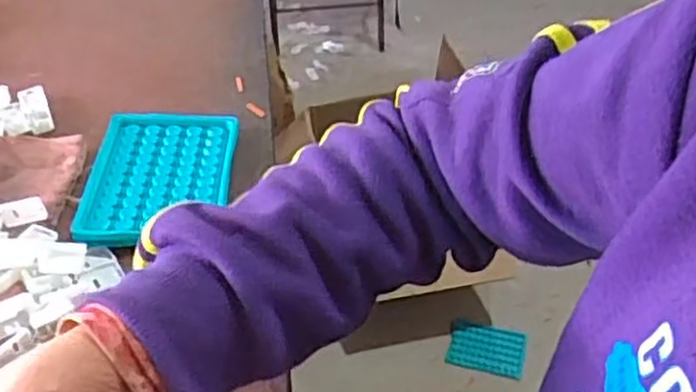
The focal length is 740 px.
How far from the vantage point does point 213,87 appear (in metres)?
0.640

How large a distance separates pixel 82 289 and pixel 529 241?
27.2 cm

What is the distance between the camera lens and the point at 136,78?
65.1 cm

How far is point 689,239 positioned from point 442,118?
137 millimetres

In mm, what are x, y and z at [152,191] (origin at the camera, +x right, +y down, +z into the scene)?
(-137, -3, 520)

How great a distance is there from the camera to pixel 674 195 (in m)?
0.258

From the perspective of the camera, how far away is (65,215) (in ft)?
1.729

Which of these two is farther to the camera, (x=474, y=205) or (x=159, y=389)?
(x=474, y=205)

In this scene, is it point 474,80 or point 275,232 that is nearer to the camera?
point 275,232

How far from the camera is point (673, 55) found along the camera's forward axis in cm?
26.0

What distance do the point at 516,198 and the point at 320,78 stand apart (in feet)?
5.507

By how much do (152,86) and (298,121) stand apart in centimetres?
90.5

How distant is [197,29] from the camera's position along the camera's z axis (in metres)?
0.706

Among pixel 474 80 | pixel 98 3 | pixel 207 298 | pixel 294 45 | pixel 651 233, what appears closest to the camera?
pixel 651 233

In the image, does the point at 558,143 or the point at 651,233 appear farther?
the point at 558,143

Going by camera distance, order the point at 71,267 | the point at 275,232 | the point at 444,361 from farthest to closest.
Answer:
the point at 444,361
the point at 71,267
the point at 275,232

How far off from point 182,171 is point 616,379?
353 millimetres

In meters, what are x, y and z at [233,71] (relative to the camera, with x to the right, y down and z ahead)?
(-0.102, -0.111, 0.661)

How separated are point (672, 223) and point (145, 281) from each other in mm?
203

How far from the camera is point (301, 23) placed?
2.118m

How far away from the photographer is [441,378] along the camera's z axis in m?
1.273

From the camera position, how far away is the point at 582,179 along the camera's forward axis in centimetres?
30.9

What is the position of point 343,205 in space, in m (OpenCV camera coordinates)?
(-0.002, 0.004, 0.350)
